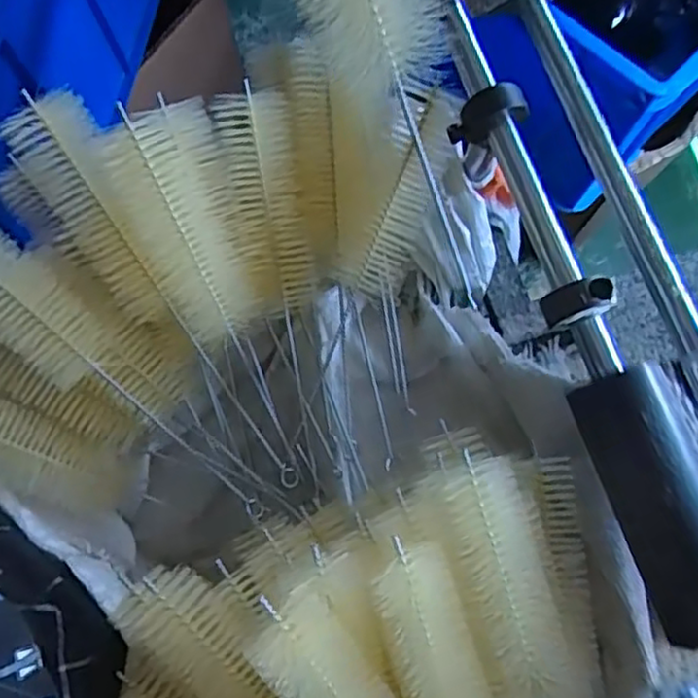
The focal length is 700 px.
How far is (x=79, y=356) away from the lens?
1.197 ft

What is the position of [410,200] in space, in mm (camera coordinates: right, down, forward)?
(36, -87, 410)

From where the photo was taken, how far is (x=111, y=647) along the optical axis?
0.332 m

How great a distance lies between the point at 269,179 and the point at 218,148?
0.034 metres

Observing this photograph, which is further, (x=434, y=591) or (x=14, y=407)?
(x=14, y=407)

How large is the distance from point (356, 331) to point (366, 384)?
0.114 feet

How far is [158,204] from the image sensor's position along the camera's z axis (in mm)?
338

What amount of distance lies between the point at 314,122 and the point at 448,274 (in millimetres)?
123

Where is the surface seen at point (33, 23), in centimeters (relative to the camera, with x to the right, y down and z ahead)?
(-23.1, -23.8, 50.6)

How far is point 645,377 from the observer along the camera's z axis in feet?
1.017

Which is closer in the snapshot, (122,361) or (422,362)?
(122,361)

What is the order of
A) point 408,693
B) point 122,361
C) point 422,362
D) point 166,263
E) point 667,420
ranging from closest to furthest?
point 408,693
point 667,420
point 166,263
point 122,361
point 422,362

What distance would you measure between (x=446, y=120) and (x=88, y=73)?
37.7 cm

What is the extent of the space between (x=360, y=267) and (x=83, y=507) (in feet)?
0.688

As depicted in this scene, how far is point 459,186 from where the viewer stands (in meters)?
0.418

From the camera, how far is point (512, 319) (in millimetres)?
443

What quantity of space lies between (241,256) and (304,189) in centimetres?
5.4

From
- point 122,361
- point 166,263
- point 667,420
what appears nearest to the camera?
point 667,420

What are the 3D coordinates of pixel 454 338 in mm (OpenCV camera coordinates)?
(65, -6, 429)

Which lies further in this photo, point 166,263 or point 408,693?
point 166,263

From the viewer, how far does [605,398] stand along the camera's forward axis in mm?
321

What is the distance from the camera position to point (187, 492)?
0.461m

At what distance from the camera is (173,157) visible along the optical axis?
345mm
